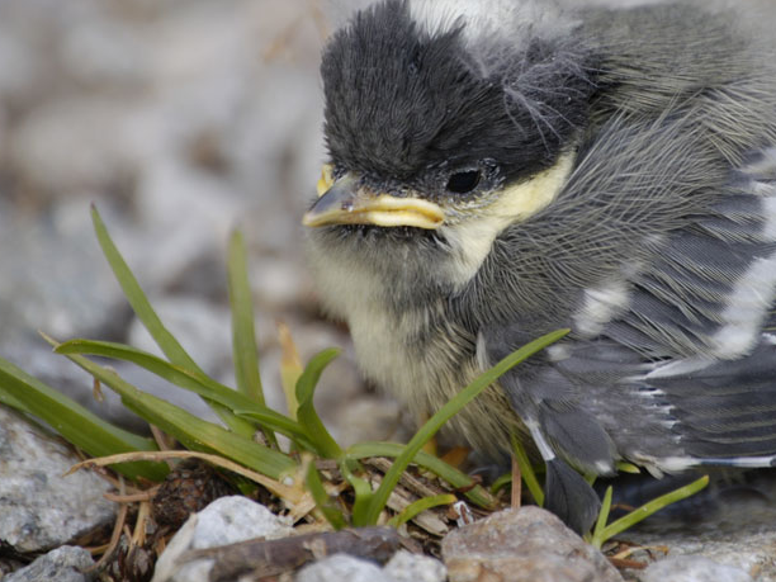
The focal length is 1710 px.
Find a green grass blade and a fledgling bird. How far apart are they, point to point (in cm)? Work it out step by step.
Green grass blade: at (193, 384), depth ~ 17.9 cm
Fledgling bird: at (665, 236), depth ~ 18.4 cm
Offset across the image ~ 5.2 cm
Depth offset = 18.4 - 17.9 = 0.5 cm
Total distance = sqrt(offset across the image**2 + depth offset**2) = sqrt(5.2**2 + 0.5**2) = 5.2 cm
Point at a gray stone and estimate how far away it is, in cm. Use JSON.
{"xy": [236, 523], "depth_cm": 16.7}
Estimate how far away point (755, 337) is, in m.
0.180
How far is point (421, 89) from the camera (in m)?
0.183
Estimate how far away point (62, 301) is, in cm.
21.8
